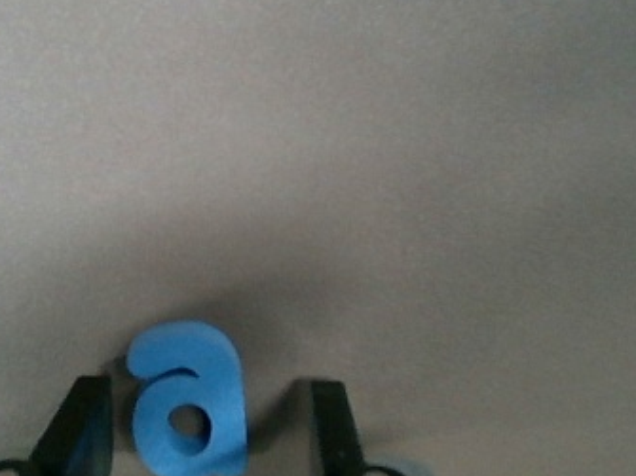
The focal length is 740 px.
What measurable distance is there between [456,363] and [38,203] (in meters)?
0.097

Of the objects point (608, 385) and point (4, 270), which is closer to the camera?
point (4, 270)

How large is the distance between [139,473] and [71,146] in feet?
0.243

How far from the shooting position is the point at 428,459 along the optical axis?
0.174 metres

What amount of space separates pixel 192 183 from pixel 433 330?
0.203 ft

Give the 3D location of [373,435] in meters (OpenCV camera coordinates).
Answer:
(0.012, 0.044, 0.171)

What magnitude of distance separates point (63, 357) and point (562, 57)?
0.124 meters

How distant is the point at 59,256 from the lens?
153 mm

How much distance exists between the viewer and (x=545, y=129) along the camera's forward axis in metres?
0.159

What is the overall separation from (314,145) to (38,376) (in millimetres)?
78

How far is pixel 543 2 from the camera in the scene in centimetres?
15.3

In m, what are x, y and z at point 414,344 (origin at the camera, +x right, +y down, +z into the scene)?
(0.021, 0.023, 0.167)

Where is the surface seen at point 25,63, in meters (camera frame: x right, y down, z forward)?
(-0.060, -0.035, 0.143)

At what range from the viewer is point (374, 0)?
14.8cm

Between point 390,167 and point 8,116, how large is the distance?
80 mm

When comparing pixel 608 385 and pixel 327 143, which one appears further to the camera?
pixel 608 385

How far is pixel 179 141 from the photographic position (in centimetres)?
15.0

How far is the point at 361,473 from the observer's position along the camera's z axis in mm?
124

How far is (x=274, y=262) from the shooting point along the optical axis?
159 millimetres

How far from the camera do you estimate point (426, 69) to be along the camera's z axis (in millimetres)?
153

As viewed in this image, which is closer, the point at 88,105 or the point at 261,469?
the point at 88,105
